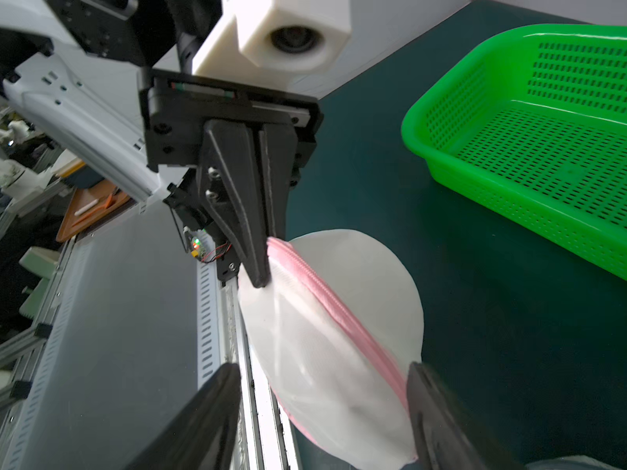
the bag at (333, 326) camera range ... 106 mm
depth at the point at (82, 429) ... 435 mm
the point at (597, 382) or the point at (481, 439) in front ... the point at (481, 439)
the point at (49, 85) or the point at (184, 155) in front ... the point at (184, 155)
the point at (106, 163) observed depth ... 380 mm
